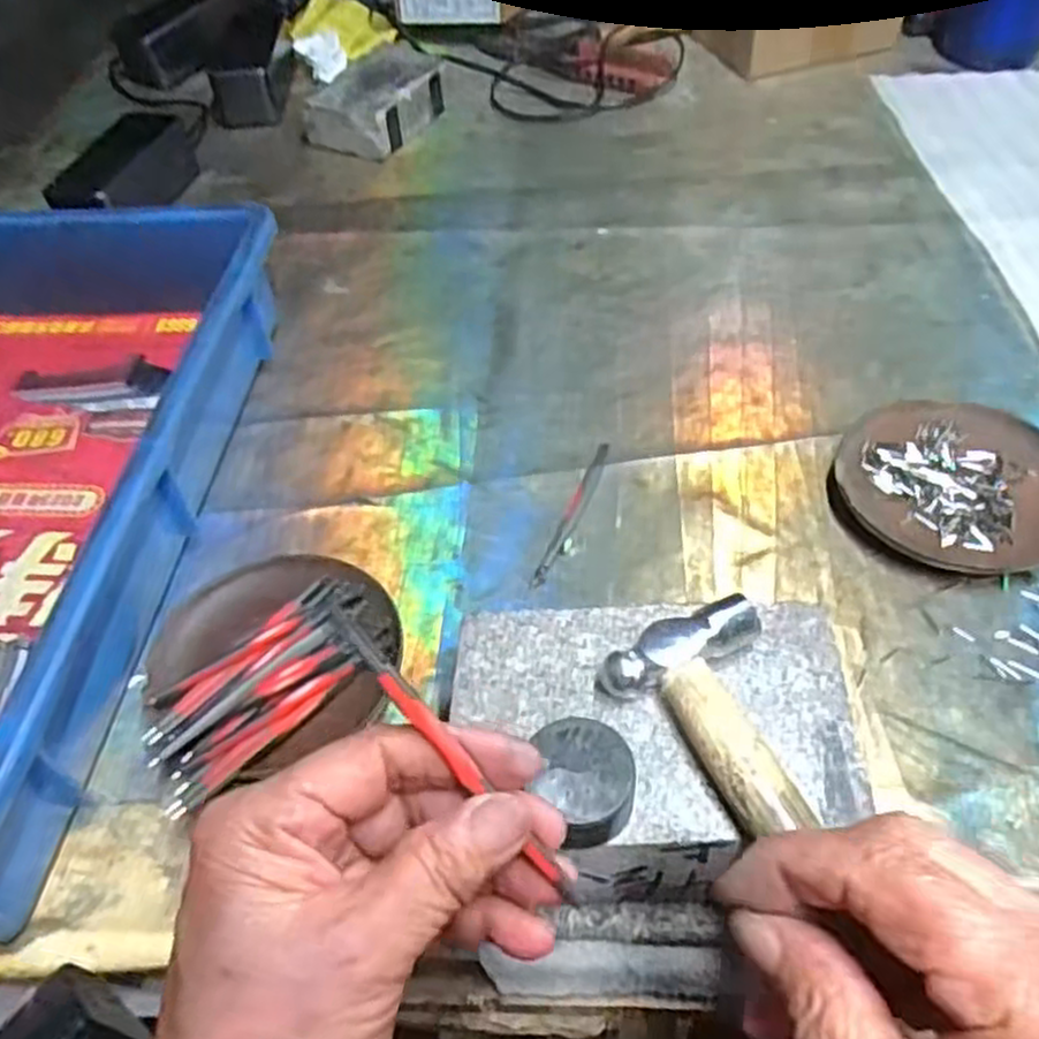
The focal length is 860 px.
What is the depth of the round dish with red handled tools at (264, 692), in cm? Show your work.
Edges: (143, 742), (400, 620)
True span across the line of sight ~ 13.3 cm
Span in the image = sqrt((400 - 143)**2 + (742 - 620)**2) = 284 px
Depth = focal length * true span / span in the image = 860 * 13.3 / 284 = 40.3 cm
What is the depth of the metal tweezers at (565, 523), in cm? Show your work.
Edges: (607, 443), (537, 586)
True span across the line of sight ~ 8.4 cm
Span in the image = sqrt((607 - 537)**2 + (586 - 443)**2) = 159 px
Depth = focal length * true span / span in the image = 860 * 8.4 / 159 = 45.4 cm
